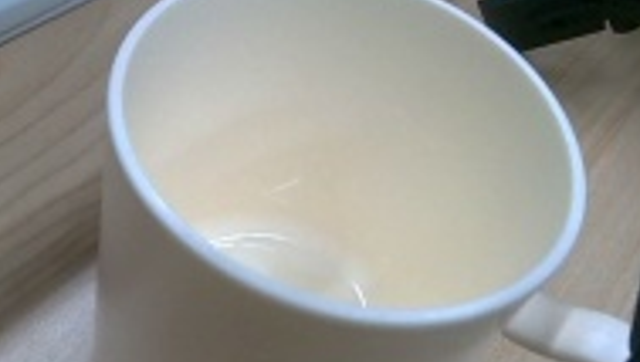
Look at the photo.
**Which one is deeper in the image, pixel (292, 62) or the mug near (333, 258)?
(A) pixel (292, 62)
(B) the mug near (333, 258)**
B

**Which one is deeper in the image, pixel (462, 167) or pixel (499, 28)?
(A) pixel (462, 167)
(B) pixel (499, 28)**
B

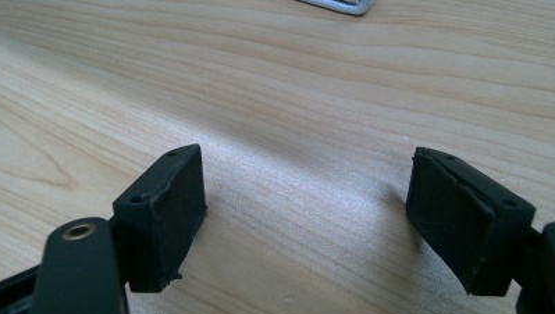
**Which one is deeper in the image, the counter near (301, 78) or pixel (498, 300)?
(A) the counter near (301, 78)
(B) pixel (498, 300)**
A

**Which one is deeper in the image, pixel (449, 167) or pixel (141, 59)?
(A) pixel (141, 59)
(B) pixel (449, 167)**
A

